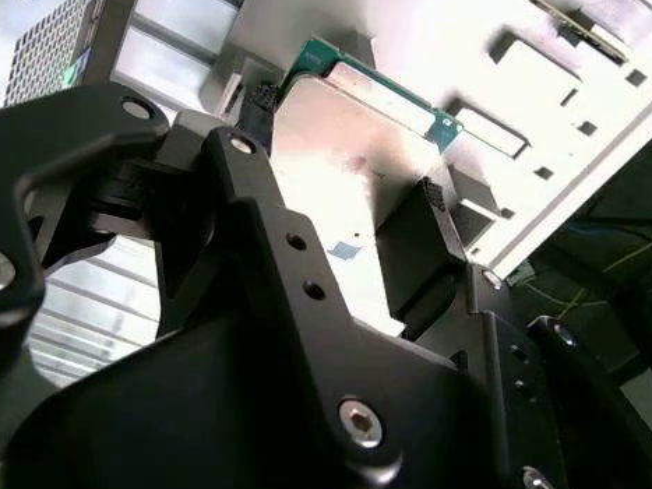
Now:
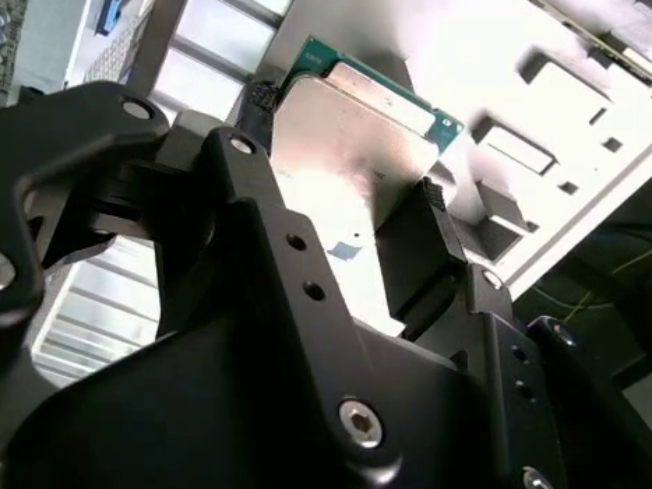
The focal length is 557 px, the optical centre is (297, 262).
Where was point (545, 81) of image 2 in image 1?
[513, 60]
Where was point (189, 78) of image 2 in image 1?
[152, 60]
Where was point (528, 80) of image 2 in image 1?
[496, 59]
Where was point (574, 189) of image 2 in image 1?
[549, 174]
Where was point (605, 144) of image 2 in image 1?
[579, 128]
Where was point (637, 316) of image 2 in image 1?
[631, 313]
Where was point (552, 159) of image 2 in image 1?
[524, 142]
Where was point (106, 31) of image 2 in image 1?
out of view
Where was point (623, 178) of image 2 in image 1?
[598, 163]
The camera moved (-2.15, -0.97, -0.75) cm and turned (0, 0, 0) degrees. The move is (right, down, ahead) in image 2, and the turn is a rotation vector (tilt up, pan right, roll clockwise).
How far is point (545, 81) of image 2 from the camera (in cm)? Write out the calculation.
Match in image 1: (513, 60)
Lens distortion: small
Without the rotation = (513, 60) rotated by (0, 0, 0) degrees = (513, 60)
Shift in x = 513 - 545 = -32 px
Pixels from centre = 513 - 297 = 216 px
Depth = (focal length * move right - pixels from centre * move ahead) / shift = (557 * (-2.15) - 216 * (-0.75)) / (-32) = (-1197.55 - (-162)) / (-32) = -1035.55 / (-32) = 32.4 cm
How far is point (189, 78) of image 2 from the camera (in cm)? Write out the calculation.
Match in image 1: (152, 60)
Lens distortion: small
Without the rotation = (152, 60) rotated by (0, 0, 0) degrees = (152, 60)
Shift in x = 152 - 189 = -37 px
Pixels from centre = 152 - 297 = -145 px
Depth = (focal length * move right - pixels from centre * move ahead) / shift = (557 * (-2.15) - (-145) * (-0.75)) / (-37) = (-1197.55 - 108.75) / (-37) = -1306.3 / (-37) = 35.3 cm
